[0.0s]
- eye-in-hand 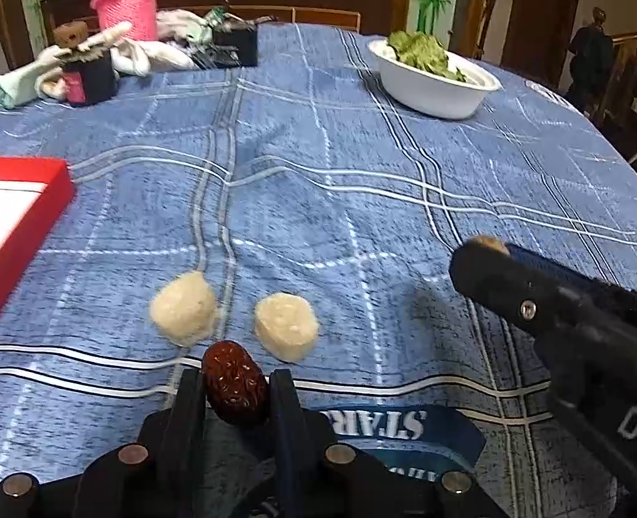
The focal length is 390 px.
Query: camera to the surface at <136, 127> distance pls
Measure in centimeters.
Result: ~28.9cm
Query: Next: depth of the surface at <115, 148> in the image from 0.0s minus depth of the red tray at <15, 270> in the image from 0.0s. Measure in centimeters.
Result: ~9.4cm
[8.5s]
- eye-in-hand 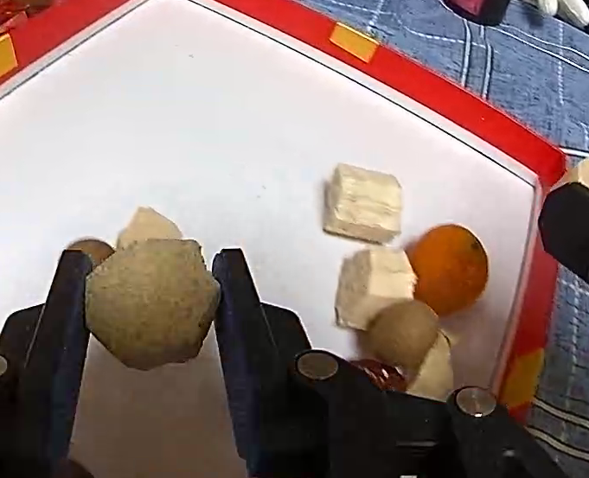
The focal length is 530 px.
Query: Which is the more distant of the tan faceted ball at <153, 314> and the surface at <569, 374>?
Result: The surface at <569, 374>
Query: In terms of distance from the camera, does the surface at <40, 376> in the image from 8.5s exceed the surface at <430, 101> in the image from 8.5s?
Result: Nope
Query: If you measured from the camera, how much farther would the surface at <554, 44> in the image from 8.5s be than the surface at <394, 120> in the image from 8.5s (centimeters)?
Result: ~10.5cm
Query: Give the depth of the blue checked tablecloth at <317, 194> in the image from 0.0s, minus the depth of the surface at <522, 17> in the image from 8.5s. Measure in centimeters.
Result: -17.0cm
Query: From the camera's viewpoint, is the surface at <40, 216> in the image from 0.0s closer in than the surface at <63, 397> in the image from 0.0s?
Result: Nope
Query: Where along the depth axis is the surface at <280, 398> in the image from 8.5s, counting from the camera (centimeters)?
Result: ~8.3cm
